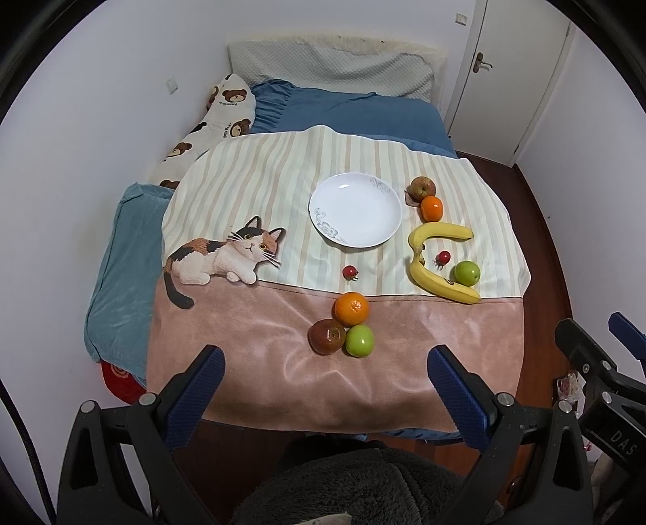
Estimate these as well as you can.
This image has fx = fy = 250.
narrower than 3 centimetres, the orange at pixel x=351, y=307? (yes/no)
no
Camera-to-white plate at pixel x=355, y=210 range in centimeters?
49.4 centimetres
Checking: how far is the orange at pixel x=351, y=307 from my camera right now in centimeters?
38.7 centimetres
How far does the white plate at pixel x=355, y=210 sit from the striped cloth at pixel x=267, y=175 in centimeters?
20.5 centimetres
